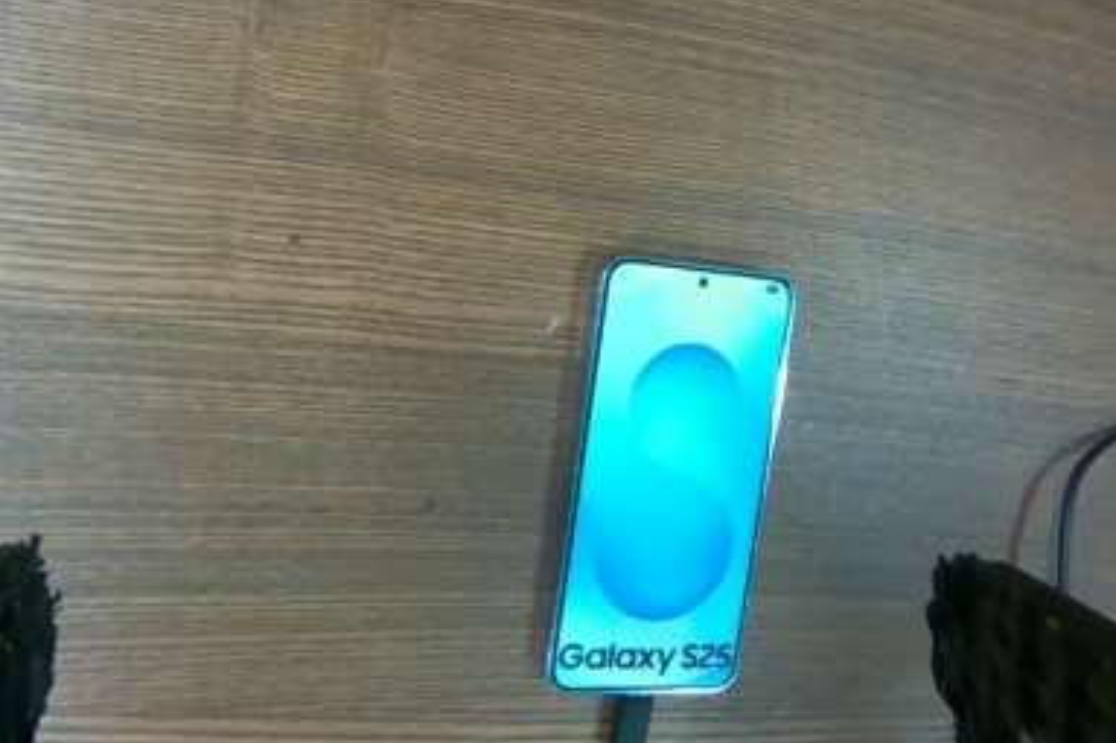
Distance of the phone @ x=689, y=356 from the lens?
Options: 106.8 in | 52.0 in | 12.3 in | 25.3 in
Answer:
12.3 in
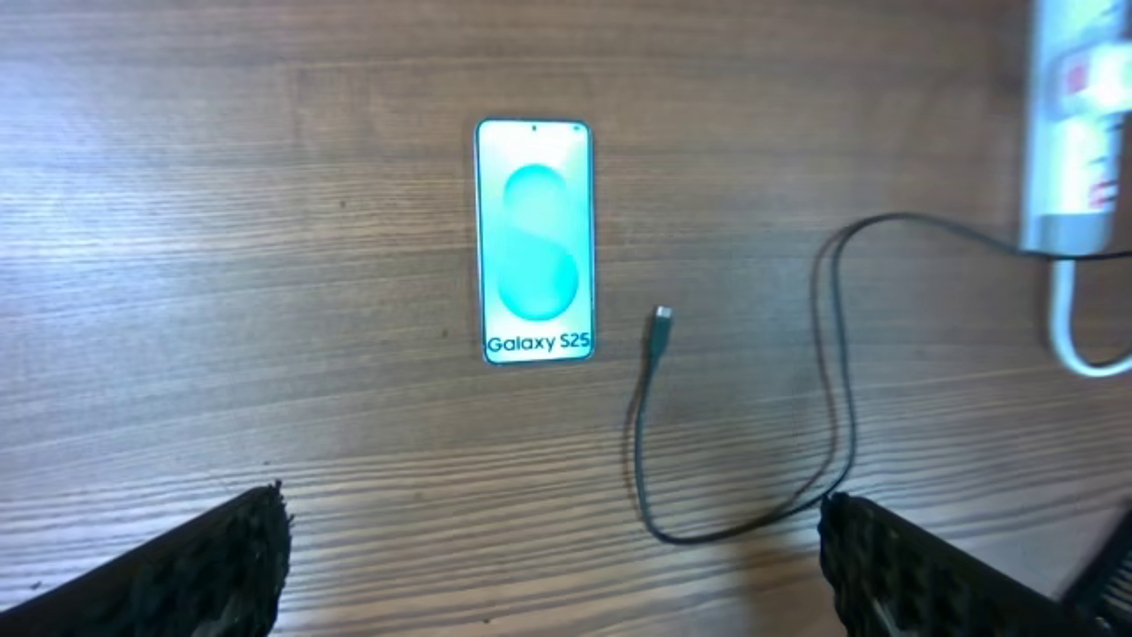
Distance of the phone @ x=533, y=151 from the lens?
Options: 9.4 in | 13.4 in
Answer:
13.4 in
